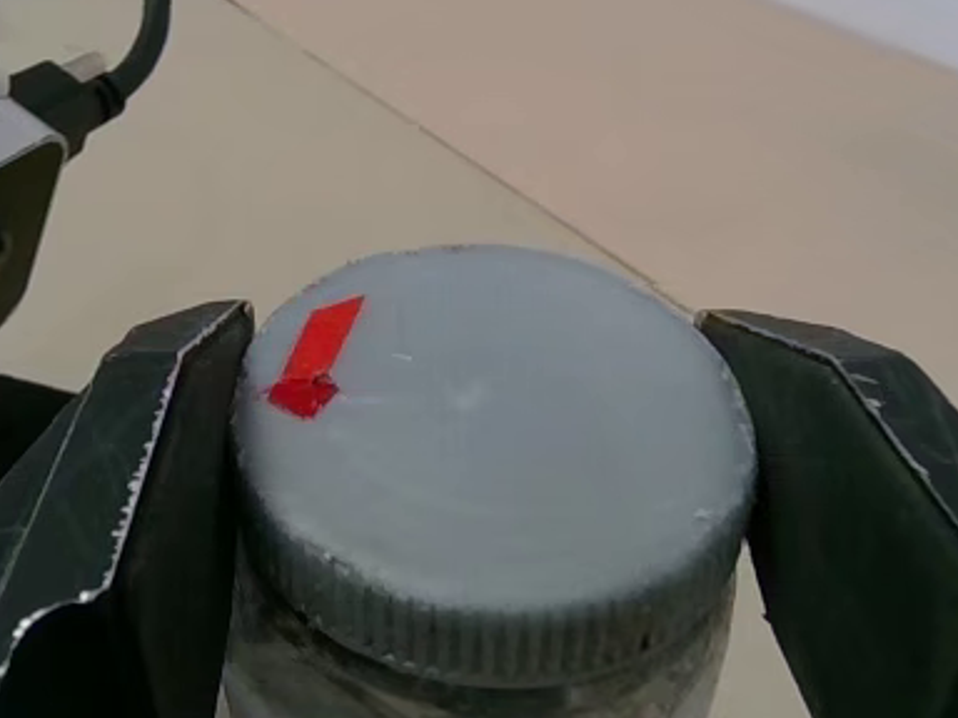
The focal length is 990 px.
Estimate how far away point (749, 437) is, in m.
0.085
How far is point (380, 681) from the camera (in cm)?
7.7
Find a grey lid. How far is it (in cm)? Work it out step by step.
Location: (515, 499)
Opposite edges: (238, 466), (754, 466)
Size in pixels = 754 - 238 = 516 px
True size: about 4.3 cm
Depth = focal length * true size / size in pixels = 990 * 4.3 / 516 = 8.2 cm
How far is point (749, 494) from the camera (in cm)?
8.1
